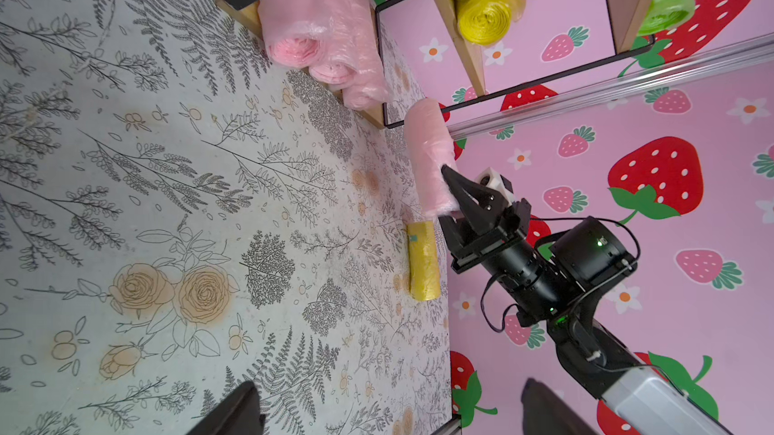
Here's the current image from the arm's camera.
Camera-to-pale pink roll at pixel (295, 13) range in metres? Format: JSON
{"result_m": 0.260}

What's the planar correction from the current tool axis to the pale pink roll at pixel (295, 13) in metres? Format: JSON Count left and up as positive.
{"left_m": 0.087, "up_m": 0.119}

Is the pink trash-bag roll at pixel (427, 135) to your left, gripper-wise? Format: JSON
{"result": false}

Where along the depth axis is the pink trash-bag roll at pixel (427, 135), counting from the camera in metres? Format: JSON
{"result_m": 0.351}

After a 0.3 m push forward along its pointing axis, is the end effector still shy of the yellow roll at pixel (421, 231)? Format: JSON
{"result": true}

